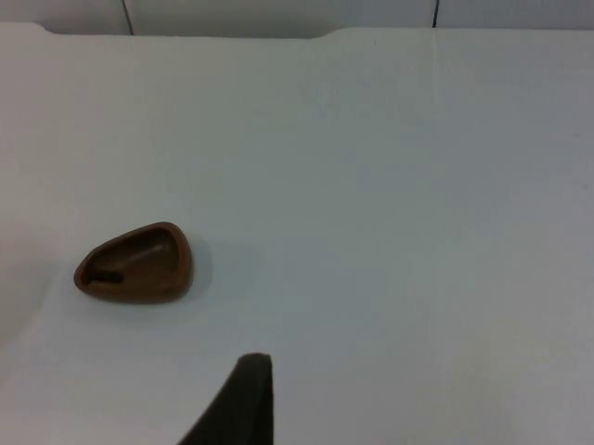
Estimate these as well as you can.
How long is it, the cup?
Answer: about 92 mm
